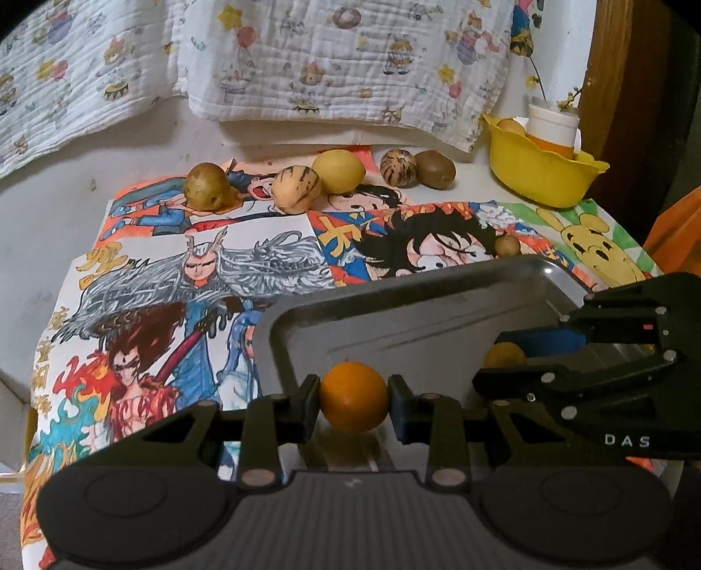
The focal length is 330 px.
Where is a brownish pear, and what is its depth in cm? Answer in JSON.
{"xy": [206, 185], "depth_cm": 29.9}
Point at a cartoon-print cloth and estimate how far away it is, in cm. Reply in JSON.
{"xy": [219, 272], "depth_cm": 25.6}
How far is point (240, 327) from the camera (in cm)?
21.3
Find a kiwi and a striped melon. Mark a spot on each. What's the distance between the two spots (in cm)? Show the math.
Kiwi: at (435, 169), depth ~ 39.3 cm
Striped melon: at (296, 189), depth ~ 30.2 cm
Offset in the image plane ~ 17.6 cm
Depth offset = 39.3 - 30.2 = 9.1 cm
Straight-line distance = sqrt(offset in the image plane**2 + depth offset**2) = sqrt(17.6**2 + 9.1**2) = 19.8 cm
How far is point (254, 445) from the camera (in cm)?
7.3
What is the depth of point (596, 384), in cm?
10.2
